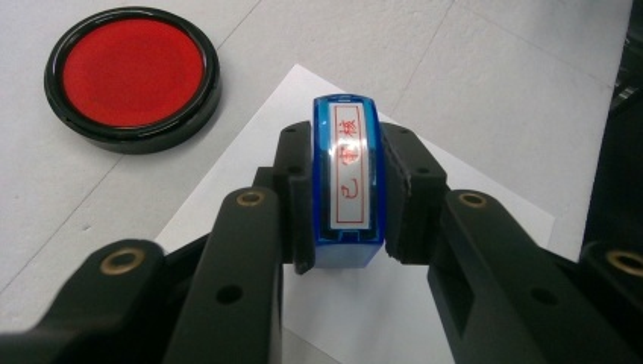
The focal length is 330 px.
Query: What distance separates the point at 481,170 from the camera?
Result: 16 cm
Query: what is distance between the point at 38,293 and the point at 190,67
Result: 10 cm
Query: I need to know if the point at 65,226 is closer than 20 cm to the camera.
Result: yes
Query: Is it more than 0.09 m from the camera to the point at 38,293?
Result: yes
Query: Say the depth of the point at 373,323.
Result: 13 cm
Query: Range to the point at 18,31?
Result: 15 cm
